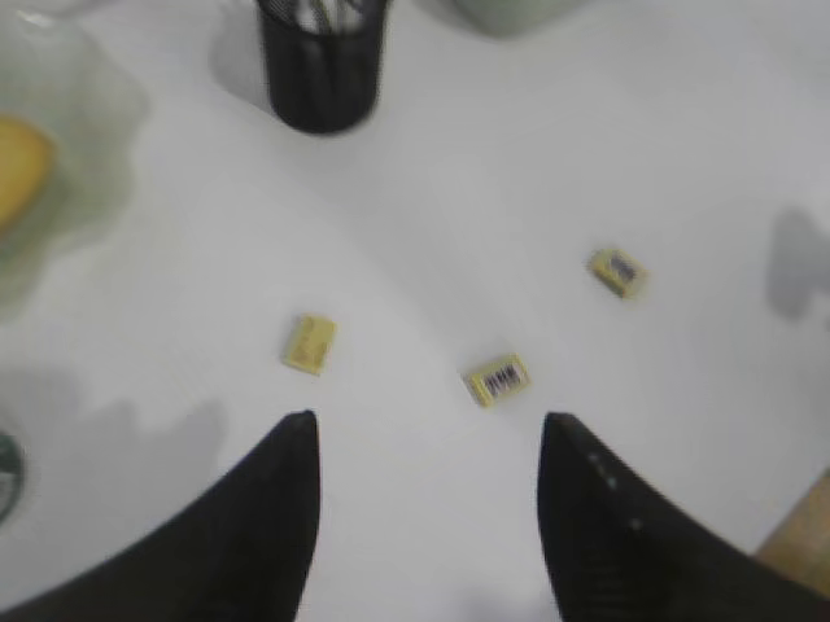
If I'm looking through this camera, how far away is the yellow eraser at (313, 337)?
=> 14.6 inches
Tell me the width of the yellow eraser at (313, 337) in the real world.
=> 0.9 inches
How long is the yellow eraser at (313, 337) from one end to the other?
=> 1.3 inches
